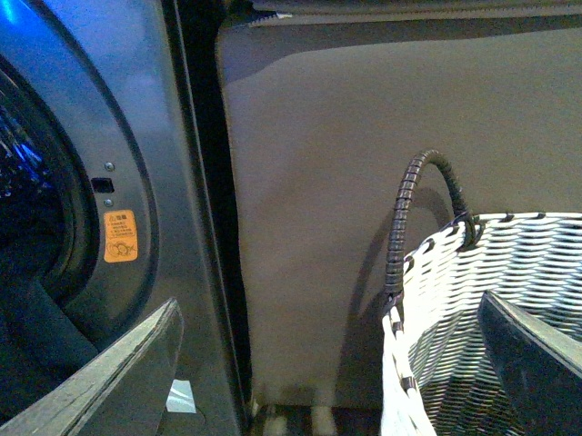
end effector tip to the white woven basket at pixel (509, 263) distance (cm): 33.2
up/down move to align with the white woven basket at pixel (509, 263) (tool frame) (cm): down 14.5
